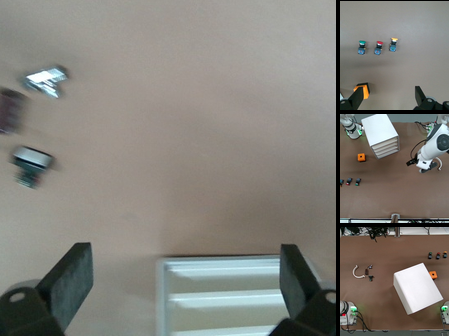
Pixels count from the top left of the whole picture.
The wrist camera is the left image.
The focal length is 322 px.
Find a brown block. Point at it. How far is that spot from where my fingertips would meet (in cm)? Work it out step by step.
Where the fingertips would meet: at (186, 261), depth ≈ 16.4 cm
Brown block: at (8, 109), depth ≈ 45.0 cm
Ahead = object depth − fingertip depth = 45.0 − 16.4 = 28.6 cm
Right of the fingertips ≈ -26.9 cm
Down from the fingertips ≈ -10.6 cm
Distance = √(ahead² + right² + down²) = √(28.6² + (-26.9)² + (-10.6)²) = 40.7 cm
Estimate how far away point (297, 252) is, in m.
0.138
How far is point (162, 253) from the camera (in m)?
0.601
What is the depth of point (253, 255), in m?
0.619
